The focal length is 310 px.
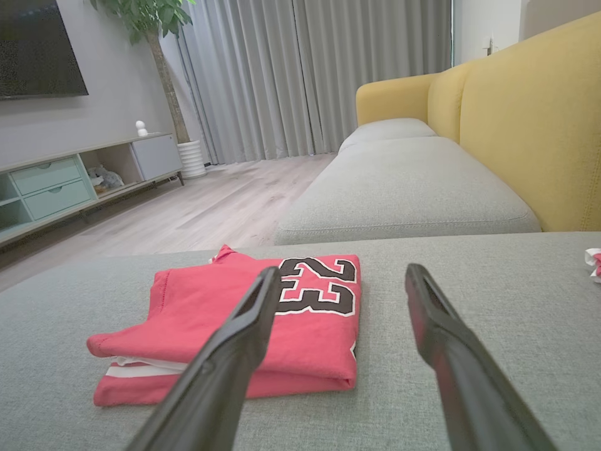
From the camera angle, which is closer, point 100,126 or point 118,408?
point 118,408

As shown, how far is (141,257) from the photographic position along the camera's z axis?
0.553 meters

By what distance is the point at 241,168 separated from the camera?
11.852 feet

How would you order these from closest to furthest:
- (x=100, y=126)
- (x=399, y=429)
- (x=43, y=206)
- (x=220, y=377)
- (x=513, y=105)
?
1. (x=220, y=377)
2. (x=399, y=429)
3. (x=513, y=105)
4. (x=43, y=206)
5. (x=100, y=126)

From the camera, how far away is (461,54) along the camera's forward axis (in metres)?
2.604

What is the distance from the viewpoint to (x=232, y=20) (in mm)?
3511

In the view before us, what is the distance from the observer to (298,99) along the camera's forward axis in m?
3.604

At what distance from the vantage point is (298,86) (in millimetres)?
3558

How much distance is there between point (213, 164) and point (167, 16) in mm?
1611

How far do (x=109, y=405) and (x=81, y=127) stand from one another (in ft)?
9.586

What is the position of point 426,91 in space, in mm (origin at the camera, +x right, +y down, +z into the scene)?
(996, -1070, 2422)

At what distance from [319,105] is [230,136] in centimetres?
116.4

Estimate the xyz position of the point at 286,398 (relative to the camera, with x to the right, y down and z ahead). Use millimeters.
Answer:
(-10, 120, 209)

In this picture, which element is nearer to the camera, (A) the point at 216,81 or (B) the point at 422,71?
(B) the point at 422,71

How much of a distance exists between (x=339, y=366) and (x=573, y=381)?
15.7cm

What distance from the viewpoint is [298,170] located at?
3036 millimetres

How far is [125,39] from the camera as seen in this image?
304.5 cm

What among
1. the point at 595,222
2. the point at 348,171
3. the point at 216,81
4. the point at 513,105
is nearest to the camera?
the point at 595,222

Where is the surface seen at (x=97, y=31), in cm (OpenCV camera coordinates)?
(-165.8, -159.2, 278.4)

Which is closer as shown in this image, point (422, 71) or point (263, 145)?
point (422, 71)

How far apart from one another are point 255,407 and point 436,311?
178mm

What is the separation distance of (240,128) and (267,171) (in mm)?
1014

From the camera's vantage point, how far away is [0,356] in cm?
33.4
